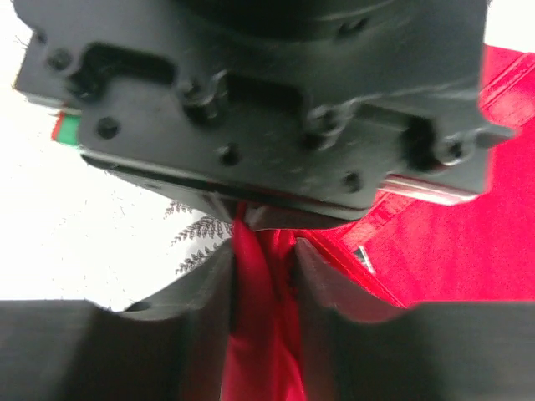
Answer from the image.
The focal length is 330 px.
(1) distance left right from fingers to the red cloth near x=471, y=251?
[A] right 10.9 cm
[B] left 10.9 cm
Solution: A
